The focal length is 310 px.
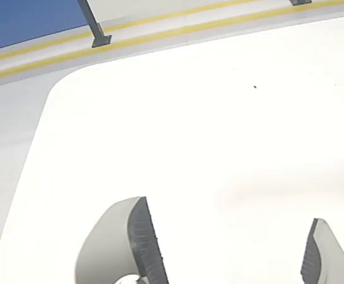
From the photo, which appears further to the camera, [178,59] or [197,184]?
[178,59]

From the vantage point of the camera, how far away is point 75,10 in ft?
8.252

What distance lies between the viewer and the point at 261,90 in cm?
31.8

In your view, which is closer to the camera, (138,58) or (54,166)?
(54,166)

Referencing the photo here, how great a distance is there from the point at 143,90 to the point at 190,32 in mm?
2104

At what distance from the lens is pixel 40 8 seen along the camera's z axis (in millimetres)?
2520

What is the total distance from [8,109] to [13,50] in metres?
0.773

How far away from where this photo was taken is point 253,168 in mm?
233

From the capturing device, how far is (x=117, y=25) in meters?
2.626

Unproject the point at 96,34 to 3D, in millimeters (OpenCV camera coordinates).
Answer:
(-565, -797, 2655)

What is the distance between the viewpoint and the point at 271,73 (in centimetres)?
33.8

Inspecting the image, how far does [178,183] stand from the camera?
23.8 centimetres

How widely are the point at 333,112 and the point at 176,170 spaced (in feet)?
0.493

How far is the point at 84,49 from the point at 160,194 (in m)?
2.565

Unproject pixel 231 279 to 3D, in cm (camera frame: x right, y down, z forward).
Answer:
(3.4, 7.9, 16.4)

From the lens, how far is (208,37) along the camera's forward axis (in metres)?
2.245

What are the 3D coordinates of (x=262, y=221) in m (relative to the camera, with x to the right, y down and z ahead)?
(0.059, 0.051, 0.190)

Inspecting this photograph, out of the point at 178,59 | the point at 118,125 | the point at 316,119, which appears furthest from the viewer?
the point at 178,59

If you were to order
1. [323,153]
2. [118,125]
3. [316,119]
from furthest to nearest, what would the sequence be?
[118,125], [316,119], [323,153]

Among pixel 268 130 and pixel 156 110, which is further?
pixel 156 110

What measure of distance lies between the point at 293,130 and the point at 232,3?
2.433 m

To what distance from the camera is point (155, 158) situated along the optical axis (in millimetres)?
274

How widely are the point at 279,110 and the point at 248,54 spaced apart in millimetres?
117
